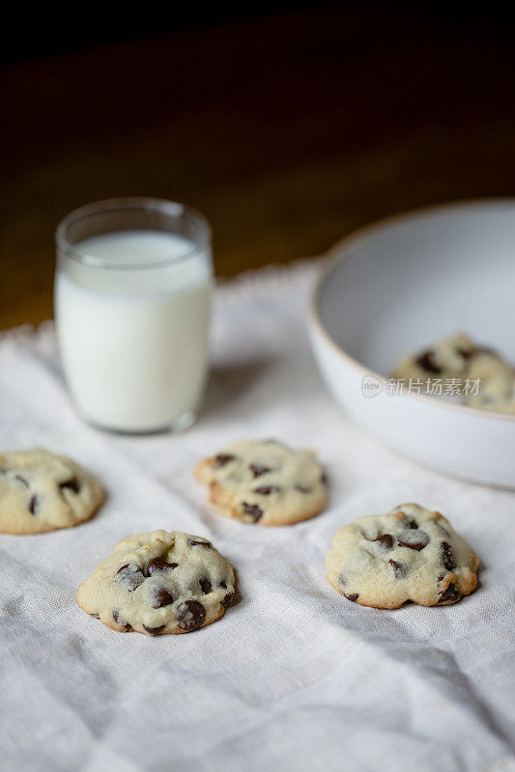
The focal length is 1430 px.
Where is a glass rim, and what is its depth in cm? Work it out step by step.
Pixel: (132, 206)
Opposite edges: (55, 234), (210, 227)
Size in the image = √((210 - 55)² + (234 - 227)²) = 155 px
Physical size ≈ 6.9 cm
Distance from the camera = focal length · physical size / size in the image = 1430 · 6.9 / 155 = 63.7 cm
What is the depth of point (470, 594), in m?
0.551
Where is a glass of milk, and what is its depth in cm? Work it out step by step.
Pixel: (133, 312)
Opposite edges: (129, 198), (139, 431)
Size in the image = √((139 - 129)² + (431 - 198)²) = 233 px
Physical size ≈ 10.3 cm
Distance from the camera = focal length · physical size / size in the image = 1430 · 10.3 / 233 = 63.2 cm
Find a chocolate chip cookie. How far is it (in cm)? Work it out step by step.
Pixel: (158, 585)
Opposite edges: (77, 594), (234, 575)
Size in the image = √((234 - 77)² + (594 - 575)²) = 158 px
Physical size ≈ 6.0 cm
Distance from the camera = focal length · physical size / size in the image = 1430 · 6.0 / 158 = 54.3 cm
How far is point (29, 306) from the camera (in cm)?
73.7
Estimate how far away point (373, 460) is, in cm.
62.8
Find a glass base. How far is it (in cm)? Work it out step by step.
Pixel: (140, 432)
Opposite edges: (90, 426), (194, 422)
Size in the image = √((194 - 90)² + (426 - 422)²) = 104 px
Physical size ≈ 4.8 cm
Distance from the camera = focal length · physical size / size in the image = 1430 · 4.8 / 104 = 66.0 cm
